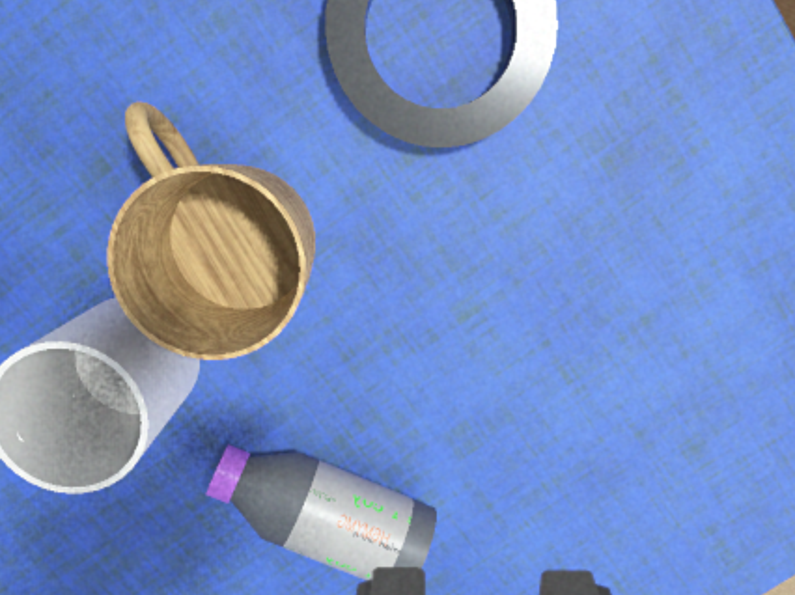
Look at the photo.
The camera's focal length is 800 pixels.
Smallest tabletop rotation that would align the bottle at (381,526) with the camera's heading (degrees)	62
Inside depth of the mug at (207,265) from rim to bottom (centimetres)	9
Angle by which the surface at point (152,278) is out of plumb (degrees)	2
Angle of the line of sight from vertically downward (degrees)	11
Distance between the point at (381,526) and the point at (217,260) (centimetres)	17
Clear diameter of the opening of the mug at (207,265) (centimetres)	8
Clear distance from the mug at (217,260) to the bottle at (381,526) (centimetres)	7
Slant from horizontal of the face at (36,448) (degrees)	90
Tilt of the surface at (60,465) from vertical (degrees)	0
